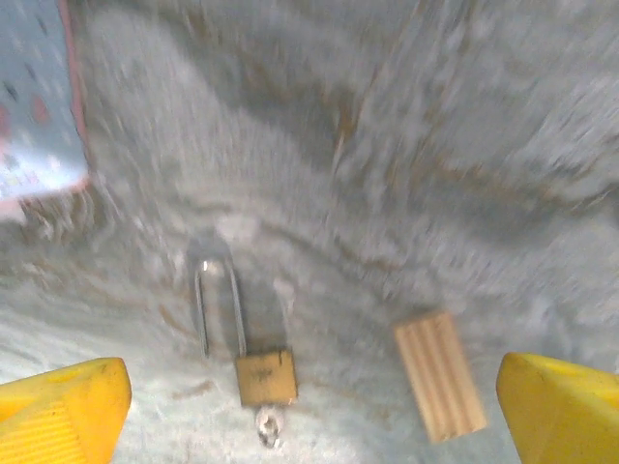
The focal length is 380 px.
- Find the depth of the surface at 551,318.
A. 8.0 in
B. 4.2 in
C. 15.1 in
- A
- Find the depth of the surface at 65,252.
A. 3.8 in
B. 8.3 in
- B
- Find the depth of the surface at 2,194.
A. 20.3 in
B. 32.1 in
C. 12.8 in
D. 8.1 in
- D
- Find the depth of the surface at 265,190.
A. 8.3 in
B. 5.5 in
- A
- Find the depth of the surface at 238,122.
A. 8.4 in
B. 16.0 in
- A
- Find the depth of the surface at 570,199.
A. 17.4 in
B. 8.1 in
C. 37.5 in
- B
